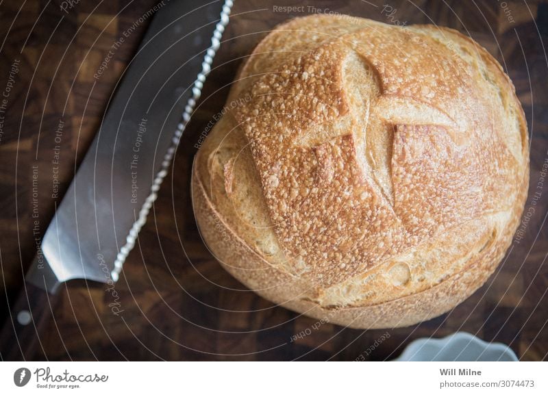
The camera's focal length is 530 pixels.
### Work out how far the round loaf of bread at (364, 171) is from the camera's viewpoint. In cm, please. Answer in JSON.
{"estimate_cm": 32.8}

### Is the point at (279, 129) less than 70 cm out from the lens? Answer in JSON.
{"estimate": true}

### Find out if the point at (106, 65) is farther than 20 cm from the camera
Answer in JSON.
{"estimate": true}

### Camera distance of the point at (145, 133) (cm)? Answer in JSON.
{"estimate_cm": 36.1}

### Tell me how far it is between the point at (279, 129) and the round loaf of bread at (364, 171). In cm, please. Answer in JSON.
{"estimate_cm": 5.9}

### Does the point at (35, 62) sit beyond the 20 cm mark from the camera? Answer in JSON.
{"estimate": true}

